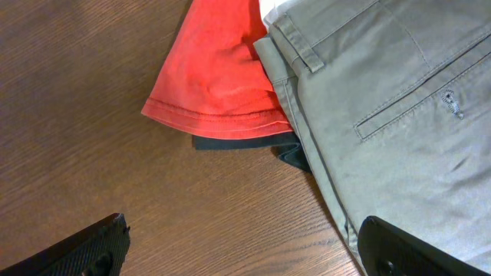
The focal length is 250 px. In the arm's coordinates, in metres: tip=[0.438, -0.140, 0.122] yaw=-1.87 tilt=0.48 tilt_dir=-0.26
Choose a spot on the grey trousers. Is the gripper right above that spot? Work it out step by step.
Grey trousers: pixel (377, 64)
Going straight down, the gripper lands at: (246, 182)
Gap right in the picture: about 0.098 m
Gap up in the picture: about 0.094 m
Picture right, in the arm's axes = (cos(yaw), sin(yaw)) = (cos(-1.87), sin(-1.87)) = (-0.295, -0.956)
Picture up, in the arm's axes = (-sin(yaw), cos(yaw)) = (0.956, -0.295)
Move = gap right * picture right + gap up * picture up = 0.098 * (-0.295, -0.956) + 0.094 * (0.956, -0.295) = (0.061, -0.121) m
New position = tip + move = (0.438, -0.140) + (0.061, -0.121) = (0.499, -0.261) m
Length of the move = sqrt(0.061^2 + (-0.121)^2) = 0.136 m
Lined up (within 0.02 m)? 0.136 >= 0.02, so no
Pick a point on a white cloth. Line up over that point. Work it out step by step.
White cloth: pixel (271, 14)
Going straight down, the gripper lands at: (246, 182)
Gap right in the picture: about 0.020 m
Gap up in the picture: about 0.139 m
Picture right, in the arm's axes = (cos(yaw), sin(yaw)) = (cos(-1.87), sin(-1.87)) = (-0.295, -0.956)
Picture up, in the arm's axes = (-sin(yaw), cos(yaw)) = (0.956, -0.295)
Move = gap right * picture right + gap up * picture up = 0.020 * (-0.295, -0.956) + 0.139 * (0.956, -0.295) = (0.127, -0.060) m
New position = tip + move = (0.438, -0.140) + (0.127, -0.060) = (0.565, -0.200) m
Length of the move = sqrt(0.127^2 + (-0.060)^2) = 0.140 m
Lined up to begin with (within 0.02 m)? 0.140 >= 0.02, so no
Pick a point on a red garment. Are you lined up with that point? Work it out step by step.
Red garment: pixel (212, 100)
Going straight down, the gripper lands at: (246, 182)
Gap right in the picture: about -0.031 m
Gap up in the picture: about 0.073 m
Picture right, in the arm's axes = (cos(yaw), sin(yaw)) = (cos(-1.87), sin(-1.87)) = (-0.295, -0.956)
Picture up, in the arm's axes = (-sin(yaw), cos(yaw)) = (0.956, -0.295)
Move = gap right * picture right + gap up * picture up = -0.031 * (-0.295, -0.956) + 0.073 * (0.956, -0.295) = (0.079, 0.008) m
New position = tip + move = (0.438, -0.140) + (0.079, 0.008) = (0.517, -0.132) m
Length of the move = sqrt(0.079^2 + 0.008^2) = 0.079 m
Lined up (within 0.02 m)? 0.079 >= 0.02, so no
